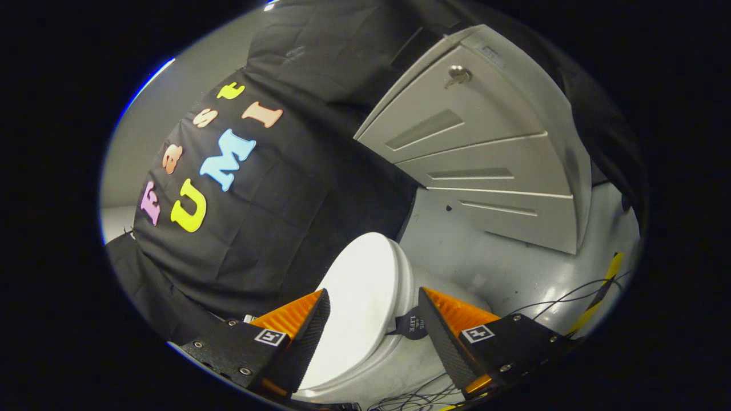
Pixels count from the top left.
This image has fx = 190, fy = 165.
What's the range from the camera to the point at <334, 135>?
Roughly 1.104 m.

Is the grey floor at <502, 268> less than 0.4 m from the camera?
No.

